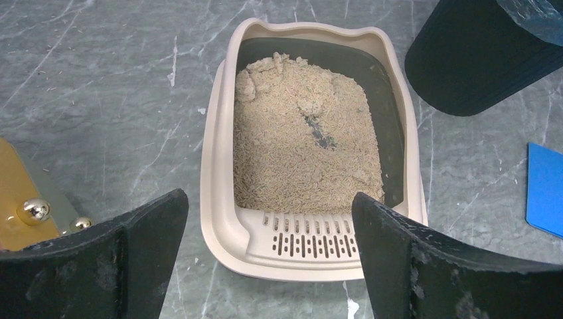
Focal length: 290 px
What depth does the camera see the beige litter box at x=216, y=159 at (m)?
0.328 meters
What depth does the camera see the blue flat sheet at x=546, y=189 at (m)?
0.480 meters
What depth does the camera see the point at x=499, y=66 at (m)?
0.399 meters
